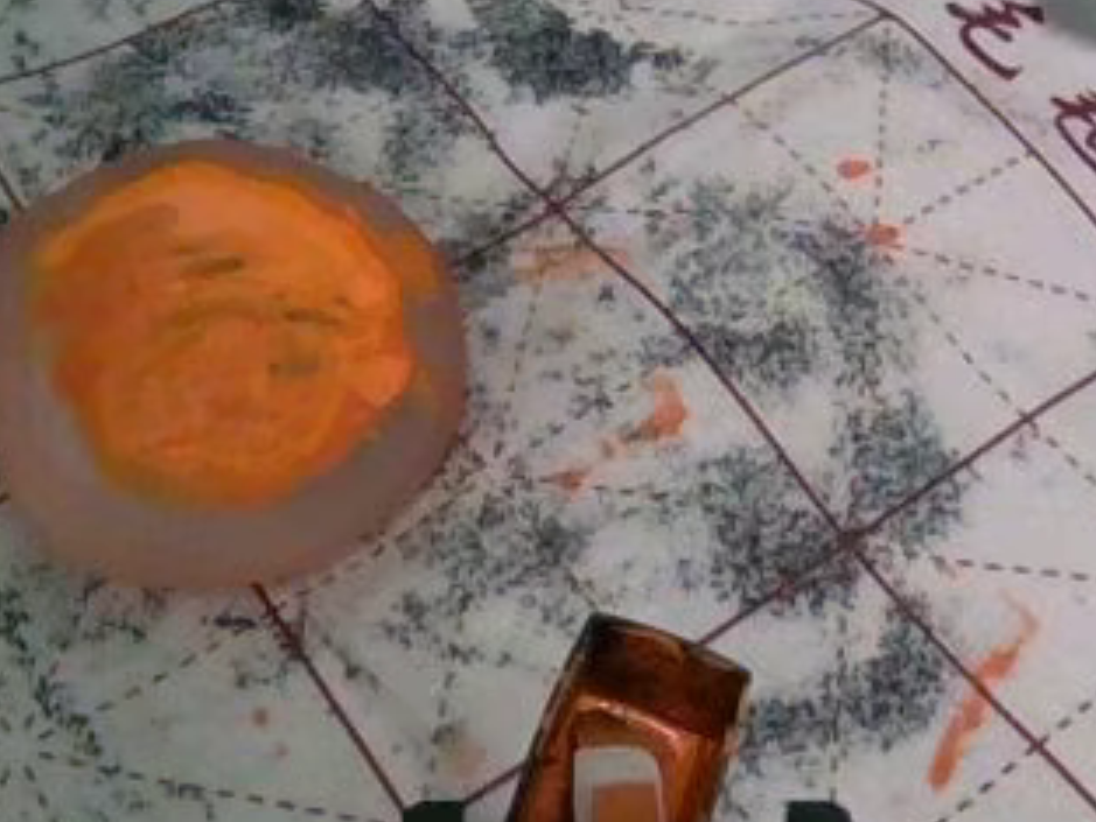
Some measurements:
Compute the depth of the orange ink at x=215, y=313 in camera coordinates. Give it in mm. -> About 271 millimeters.
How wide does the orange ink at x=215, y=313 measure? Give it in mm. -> About 76 millimeters.
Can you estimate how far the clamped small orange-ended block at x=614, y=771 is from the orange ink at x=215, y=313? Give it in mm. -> About 146 millimeters.
